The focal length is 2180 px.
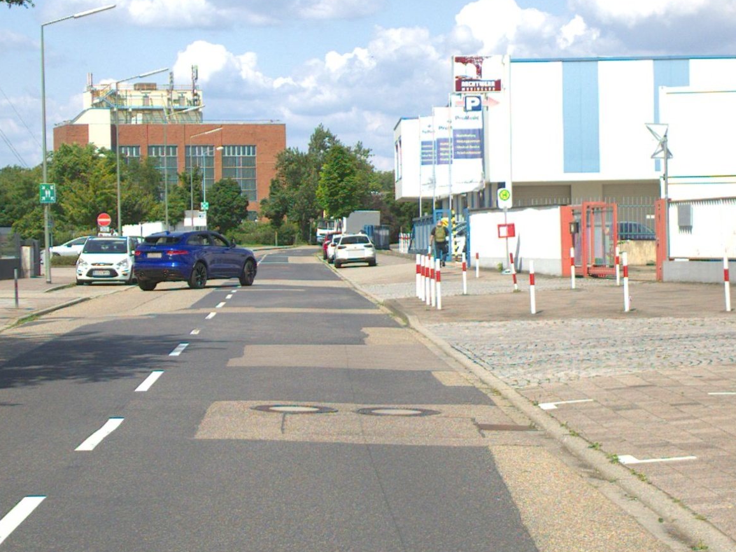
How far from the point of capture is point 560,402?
2090 centimetres

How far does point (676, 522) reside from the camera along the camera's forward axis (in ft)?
40.3

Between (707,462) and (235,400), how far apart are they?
6.51m

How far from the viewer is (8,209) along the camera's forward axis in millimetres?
77721

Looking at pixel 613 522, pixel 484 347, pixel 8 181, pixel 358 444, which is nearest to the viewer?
pixel 613 522

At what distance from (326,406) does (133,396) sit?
87.3 inches

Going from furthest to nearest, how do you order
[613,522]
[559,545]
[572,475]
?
[572,475], [613,522], [559,545]

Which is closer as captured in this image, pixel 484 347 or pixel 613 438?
pixel 613 438

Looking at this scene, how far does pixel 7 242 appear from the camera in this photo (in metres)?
70.8

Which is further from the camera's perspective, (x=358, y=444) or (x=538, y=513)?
(x=358, y=444)

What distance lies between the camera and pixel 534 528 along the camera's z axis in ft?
38.6

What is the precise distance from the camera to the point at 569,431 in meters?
18.1

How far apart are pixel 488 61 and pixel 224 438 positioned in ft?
179

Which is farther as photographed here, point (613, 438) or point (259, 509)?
point (613, 438)

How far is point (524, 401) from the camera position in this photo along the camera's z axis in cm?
2109

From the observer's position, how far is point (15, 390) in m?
22.8

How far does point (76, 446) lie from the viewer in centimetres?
1619

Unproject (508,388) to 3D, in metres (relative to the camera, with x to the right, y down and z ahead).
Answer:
(1.46, 1.17, 22.83)

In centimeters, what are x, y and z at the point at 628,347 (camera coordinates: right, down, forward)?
(343, 94, 2881)

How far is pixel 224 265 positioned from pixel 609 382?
40127 mm

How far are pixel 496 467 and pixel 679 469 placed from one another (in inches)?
51.9

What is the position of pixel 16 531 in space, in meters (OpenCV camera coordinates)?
(-1.82, 1.32, 11.24)

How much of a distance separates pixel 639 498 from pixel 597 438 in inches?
130
